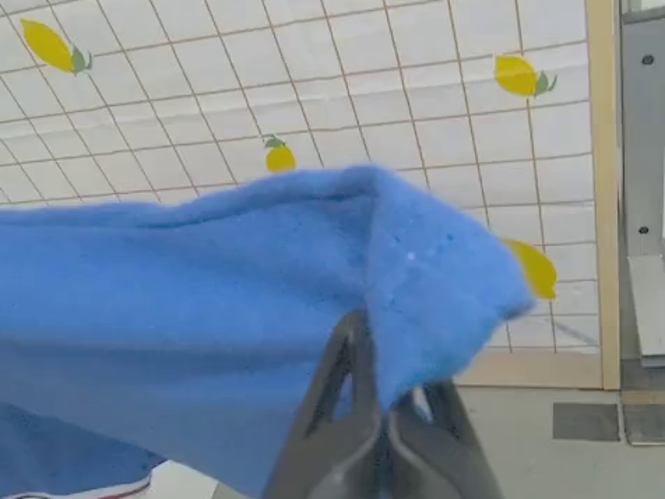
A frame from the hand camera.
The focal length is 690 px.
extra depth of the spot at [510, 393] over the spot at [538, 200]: 185mm
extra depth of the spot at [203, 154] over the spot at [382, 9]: 149mm
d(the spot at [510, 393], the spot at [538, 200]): 287mm
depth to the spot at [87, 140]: 725mm
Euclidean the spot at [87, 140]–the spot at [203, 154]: 128mm
